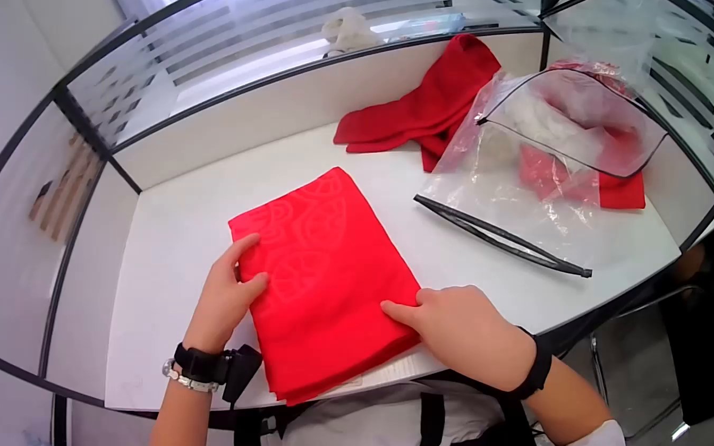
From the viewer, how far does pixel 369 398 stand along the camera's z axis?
41.2 centimetres

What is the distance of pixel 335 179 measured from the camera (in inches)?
19.59

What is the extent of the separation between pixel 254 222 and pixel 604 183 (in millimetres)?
530

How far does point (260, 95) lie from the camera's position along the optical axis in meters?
0.742

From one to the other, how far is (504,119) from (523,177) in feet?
0.300

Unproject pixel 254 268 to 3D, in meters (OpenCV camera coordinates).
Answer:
(-0.132, 0.059, 0.406)

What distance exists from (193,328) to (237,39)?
456mm

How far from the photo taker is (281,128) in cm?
77.9

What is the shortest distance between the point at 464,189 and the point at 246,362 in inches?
14.62

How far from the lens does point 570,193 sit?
39.8 centimetres

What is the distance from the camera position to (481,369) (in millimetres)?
246

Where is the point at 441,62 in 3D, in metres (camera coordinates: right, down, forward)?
(0.160, -0.298, 0.542)

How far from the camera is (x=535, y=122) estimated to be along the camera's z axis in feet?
1.480

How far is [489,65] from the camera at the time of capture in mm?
520

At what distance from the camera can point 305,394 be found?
13.40 inches

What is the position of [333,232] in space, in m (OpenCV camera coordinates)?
(-0.032, 0.013, 0.443)
